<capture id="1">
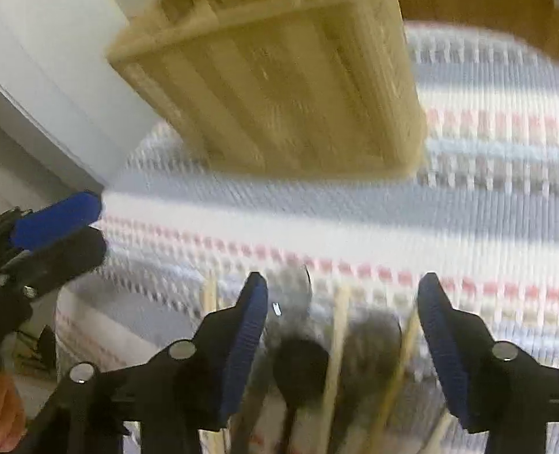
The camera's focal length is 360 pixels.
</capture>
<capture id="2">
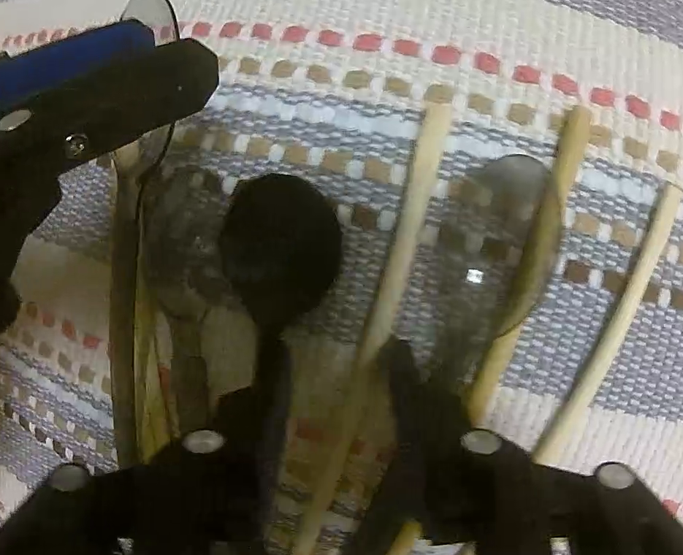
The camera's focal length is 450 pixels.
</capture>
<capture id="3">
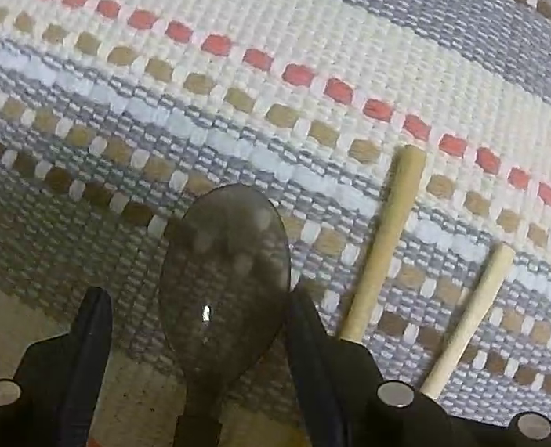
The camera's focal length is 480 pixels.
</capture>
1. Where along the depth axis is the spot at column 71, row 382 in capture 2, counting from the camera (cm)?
That's 14.7 cm.
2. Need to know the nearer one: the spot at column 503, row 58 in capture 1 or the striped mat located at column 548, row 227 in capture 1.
Closer: the striped mat located at column 548, row 227 in capture 1
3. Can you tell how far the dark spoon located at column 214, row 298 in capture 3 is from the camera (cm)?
Depth: 12.1 cm.
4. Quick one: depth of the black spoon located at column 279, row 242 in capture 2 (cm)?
Approximately 12.4 cm.
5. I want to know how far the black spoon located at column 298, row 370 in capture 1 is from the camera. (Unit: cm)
The camera is 20.4 cm from the black spoon located at column 298, row 370 in capture 1.
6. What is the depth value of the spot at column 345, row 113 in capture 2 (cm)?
That's 12.6 cm.
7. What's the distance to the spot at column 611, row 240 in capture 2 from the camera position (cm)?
Approximately 11.0 cm.
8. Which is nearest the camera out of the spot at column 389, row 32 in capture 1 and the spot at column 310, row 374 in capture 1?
The spot at column 389, row 32 in capture 1 sits closer.
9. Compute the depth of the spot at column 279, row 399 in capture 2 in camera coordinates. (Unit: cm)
Around 9.9 cm.
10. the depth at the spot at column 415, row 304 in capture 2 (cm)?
The depth is 12.1 cm.
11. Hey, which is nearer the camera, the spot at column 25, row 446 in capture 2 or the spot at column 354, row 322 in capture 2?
Should be the spot at column 354, row 322 in capture 2.
